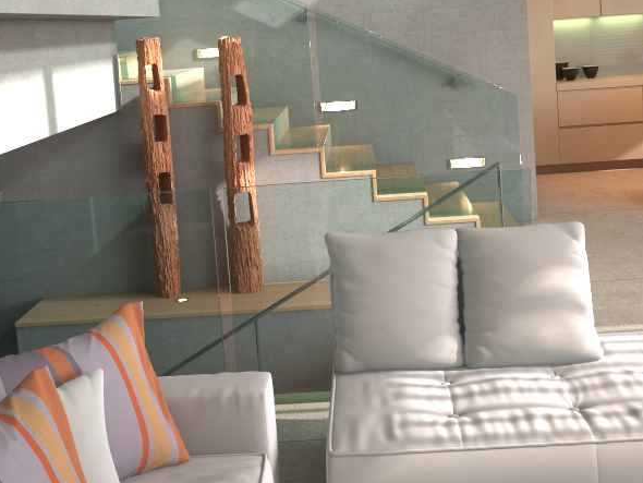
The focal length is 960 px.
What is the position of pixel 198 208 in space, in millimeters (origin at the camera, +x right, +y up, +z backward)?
(-532, 143, -4206)

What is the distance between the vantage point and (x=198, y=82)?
619 centimetres

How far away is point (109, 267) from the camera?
428 cm

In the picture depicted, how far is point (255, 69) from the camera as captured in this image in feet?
20.2

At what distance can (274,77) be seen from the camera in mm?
6169

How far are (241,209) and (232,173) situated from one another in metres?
1.86

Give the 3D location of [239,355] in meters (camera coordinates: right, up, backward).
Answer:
(-0.36, -0.50, -4.35)

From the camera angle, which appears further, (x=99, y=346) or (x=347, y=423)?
(x=347, y=423)

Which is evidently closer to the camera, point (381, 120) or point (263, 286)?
point (263, 286)

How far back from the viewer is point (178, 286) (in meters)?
4.29

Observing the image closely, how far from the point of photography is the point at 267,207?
4194mm

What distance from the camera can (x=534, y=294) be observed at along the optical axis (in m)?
3.47

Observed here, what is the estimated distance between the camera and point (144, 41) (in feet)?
19.3

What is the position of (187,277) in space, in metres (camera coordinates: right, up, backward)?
(-0.58, -0.15, -4.28)

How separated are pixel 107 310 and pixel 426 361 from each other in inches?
60.6

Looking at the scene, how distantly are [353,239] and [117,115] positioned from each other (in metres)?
3.08

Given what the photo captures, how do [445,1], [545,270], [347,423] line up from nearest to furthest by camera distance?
[347,423] → [545,270] → [445,1]

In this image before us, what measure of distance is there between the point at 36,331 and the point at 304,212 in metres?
1.31

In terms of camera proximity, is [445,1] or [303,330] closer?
[303,330]

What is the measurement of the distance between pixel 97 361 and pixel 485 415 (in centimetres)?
120

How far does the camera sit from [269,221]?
421cm

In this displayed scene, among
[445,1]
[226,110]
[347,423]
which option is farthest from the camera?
[445,1]

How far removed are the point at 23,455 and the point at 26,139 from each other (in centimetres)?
250
